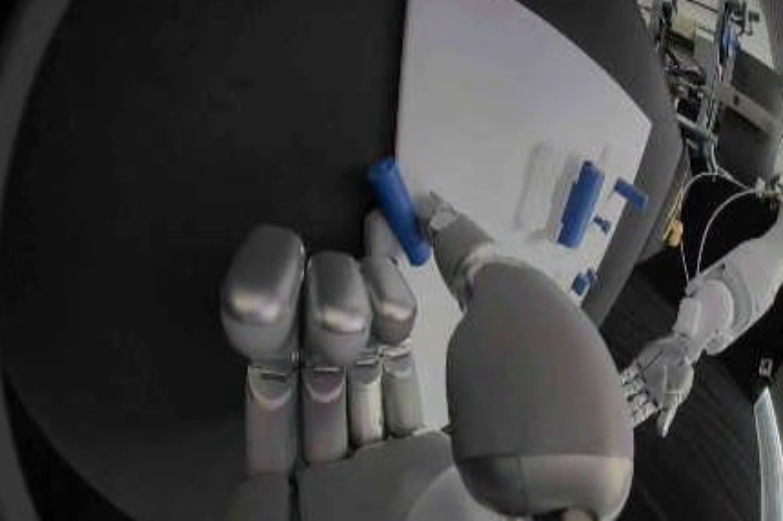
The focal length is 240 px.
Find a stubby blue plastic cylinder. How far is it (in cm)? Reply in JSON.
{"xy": [385, 179], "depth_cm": 10.6}
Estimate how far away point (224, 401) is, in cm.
13.6
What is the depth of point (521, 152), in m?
0.15
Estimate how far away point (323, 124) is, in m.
0.09
